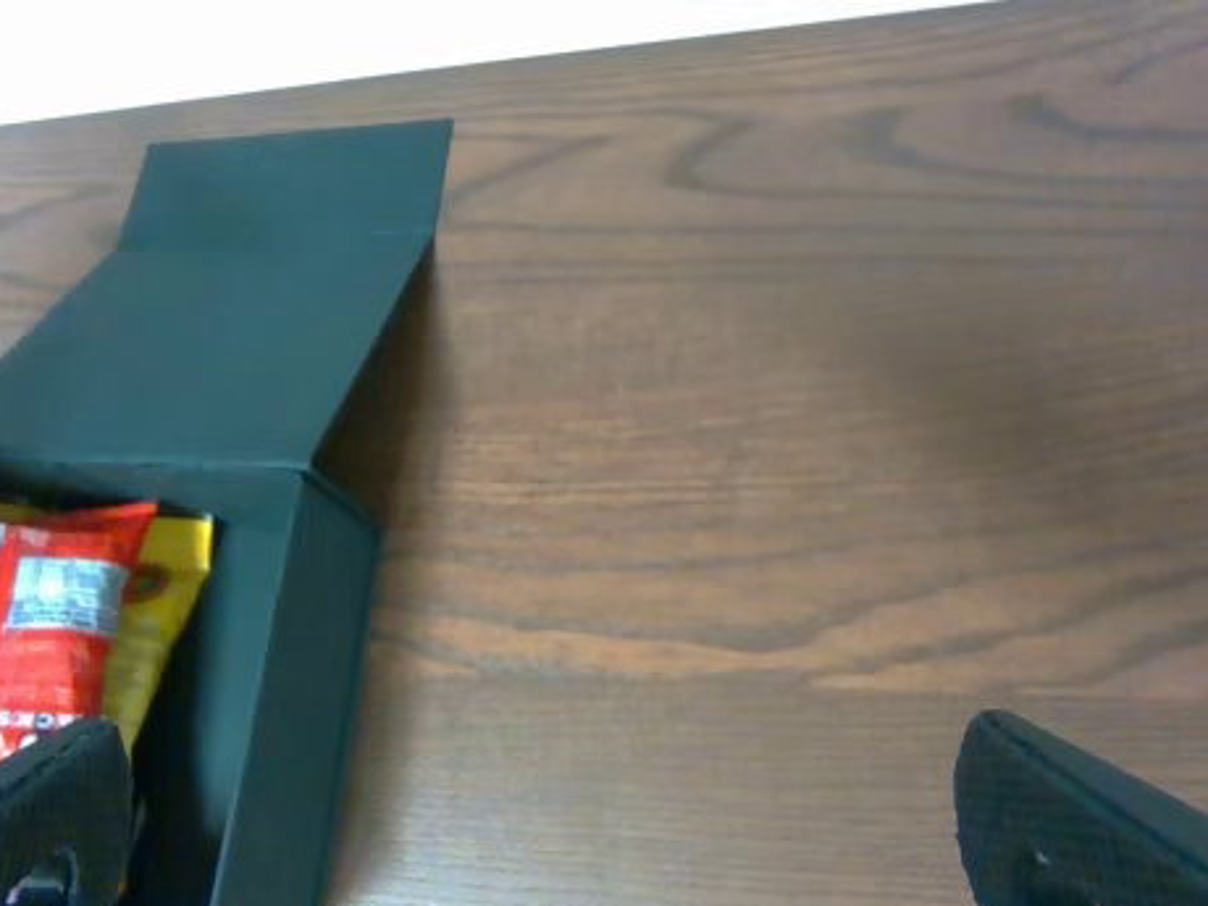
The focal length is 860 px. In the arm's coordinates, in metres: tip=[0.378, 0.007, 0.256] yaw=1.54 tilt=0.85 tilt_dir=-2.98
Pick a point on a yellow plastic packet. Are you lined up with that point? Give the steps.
Yellow plastic packet: at (174, 565)
Going straight down, the gripper lands at: (680, 812)
Gap right in the picture ≈ -0.229 m
Gap up in the picture ≈ 0.108 m
Picture right, in the arm's axes = (cos(yaw), sin(yaw)) = (cos(1.54), sin(1.54)) = (0.031, 1.000)
Picture up, in the arm's axes = (-sin(yaw), cos(yaw)) = (-1.000, 0.031)
Move = gap right * picture right + gap up * picture up = -0.229 * (0.031, 1.000) + 0.108 * (-1.000, 0.031) = (-0.115, -0.226) m
Goal = tip + move = (0.378, 0.007) + (-0.115, -0.226) = (0.263, -0.219) m
Distance to move = sqrt((-0.115)^2 + (-0.226)^2) = 0.254 m
Lined up (within 0.02 m)? 0.254 >= 0.02, so no
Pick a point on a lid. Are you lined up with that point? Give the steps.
Lid: at (190, 358)
Going straight down, the gripper lands at: (680, 812)
Gap right in the picture ≈ -0.210 m
Gap up in the picture ≈ 0.196 m
Picture right, in the arm's axes = (cos(yaw), sin(yaw)) = (cos(1.54), sin(1.54)) = (0.031, 1.000)
Picture up, in the arm's axes = (-sin(yaw), cos(yaw)) = (-1.000, 0.031)
Move = gap right * picture right + gap up * picture up = -0.210 * (0.031, 1.000) + 0.196 * (-1.000, 0.031) = (-0.203, -0.204) m
Goal = tip + move = (0.378, 0.007) + (-0.203, -0.204) = (0.175, -0.197) m
Distance to move = sqrt((-0.203)^2 + (-0.204)^2) = 0.288 m
Lined up (within 0.02 m)? 0.288 >= 0.02, so no
